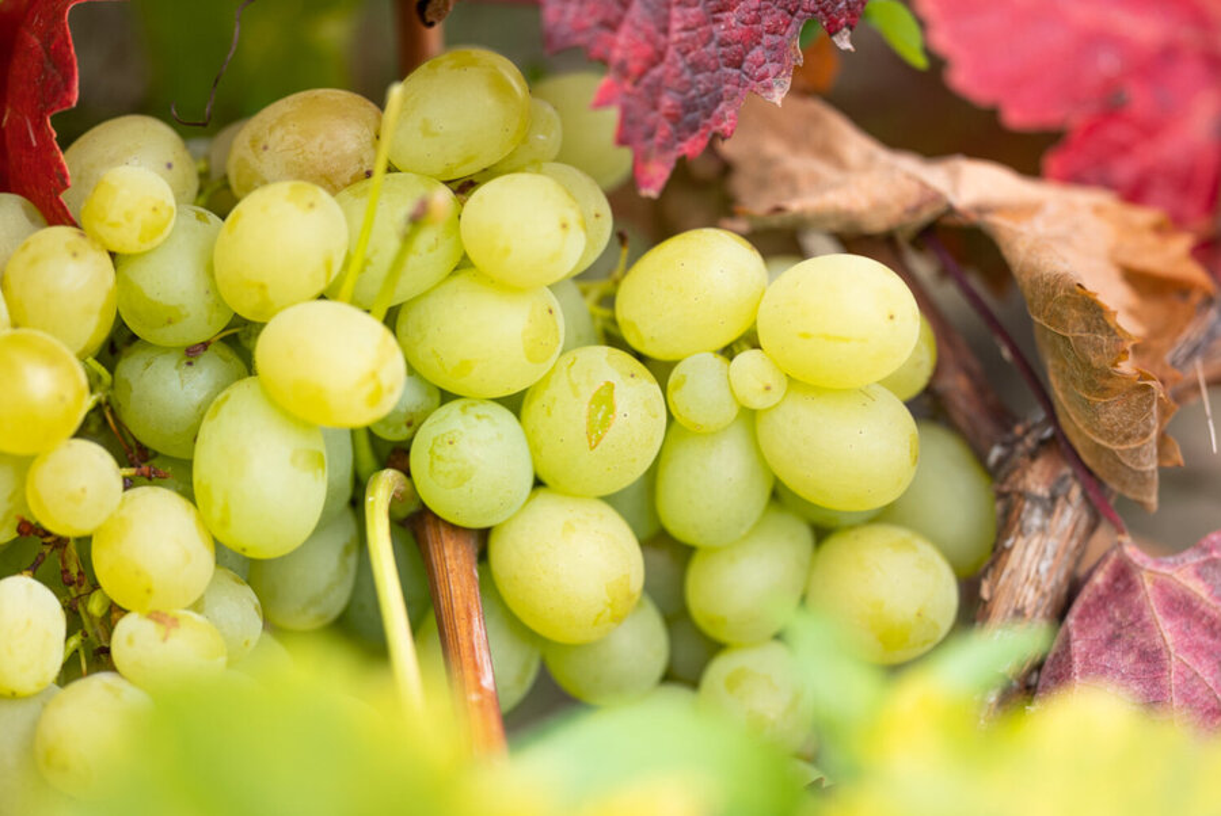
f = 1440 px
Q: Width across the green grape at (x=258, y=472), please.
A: 0.6 inches
